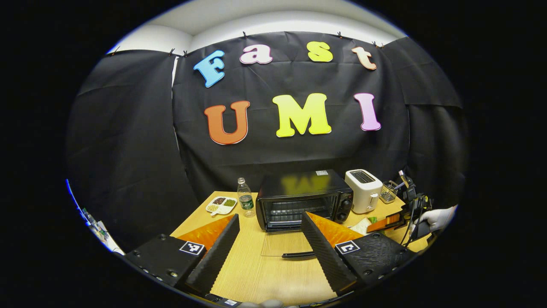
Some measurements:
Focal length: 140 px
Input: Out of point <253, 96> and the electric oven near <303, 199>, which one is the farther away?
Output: point <253, 96>
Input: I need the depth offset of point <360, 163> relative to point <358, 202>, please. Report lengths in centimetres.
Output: 32.5 centimeters
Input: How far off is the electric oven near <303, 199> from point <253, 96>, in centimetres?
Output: 69.0 centimeters
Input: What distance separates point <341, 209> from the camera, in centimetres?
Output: 39.0 centimeters
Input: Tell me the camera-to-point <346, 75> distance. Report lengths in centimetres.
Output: 66.2 centimeters
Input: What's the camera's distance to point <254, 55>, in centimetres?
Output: 65.8 centimeters
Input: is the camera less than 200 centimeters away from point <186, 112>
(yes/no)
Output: yes
